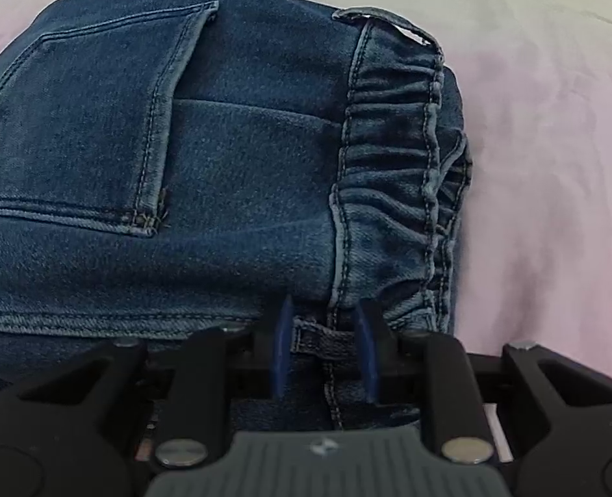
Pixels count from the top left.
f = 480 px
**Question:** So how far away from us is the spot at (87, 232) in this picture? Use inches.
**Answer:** Estimated at 5.9 in.

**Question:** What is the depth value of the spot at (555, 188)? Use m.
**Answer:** Roughly 0.220 m from the viewpoint.

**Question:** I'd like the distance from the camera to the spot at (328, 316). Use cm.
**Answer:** 13.4 cm from the camera.

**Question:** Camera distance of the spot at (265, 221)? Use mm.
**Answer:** The camera is 159 mm from the spot at (265, 221).

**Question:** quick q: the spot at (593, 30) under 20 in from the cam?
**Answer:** Yep.

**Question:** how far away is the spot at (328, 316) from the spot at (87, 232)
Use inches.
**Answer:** About 3.3 in.

